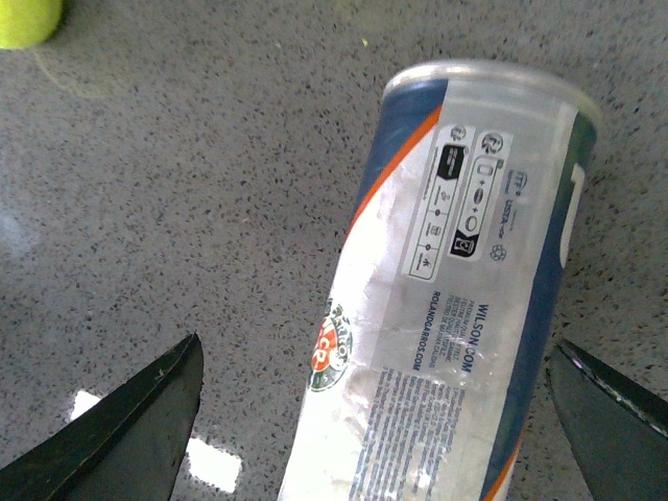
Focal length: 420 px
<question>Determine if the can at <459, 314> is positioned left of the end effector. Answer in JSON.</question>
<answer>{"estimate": false}</answer>
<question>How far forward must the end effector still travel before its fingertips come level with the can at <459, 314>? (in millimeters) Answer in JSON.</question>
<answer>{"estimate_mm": 15}</answer>
